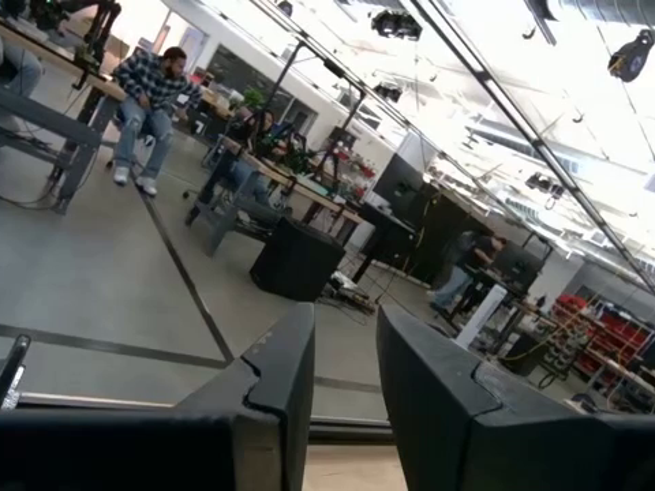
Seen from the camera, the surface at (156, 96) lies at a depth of 290 centimeters.
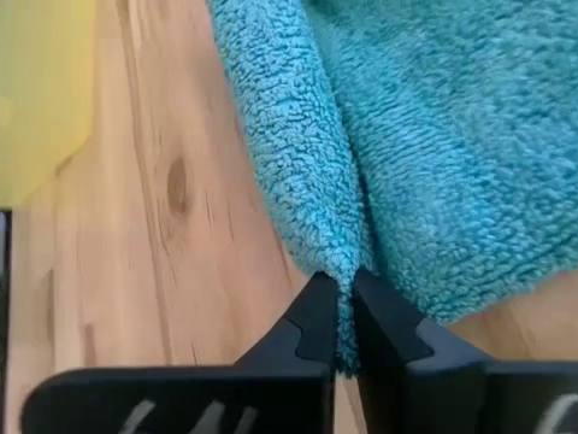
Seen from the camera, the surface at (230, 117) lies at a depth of 17 centimeters.
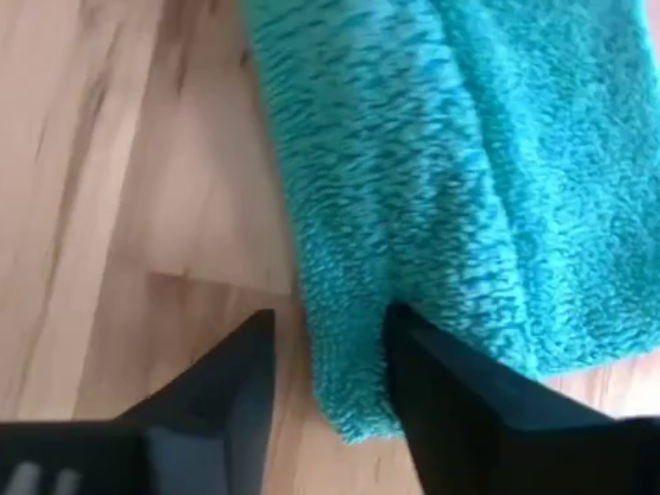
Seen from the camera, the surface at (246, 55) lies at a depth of 11 centimeters.
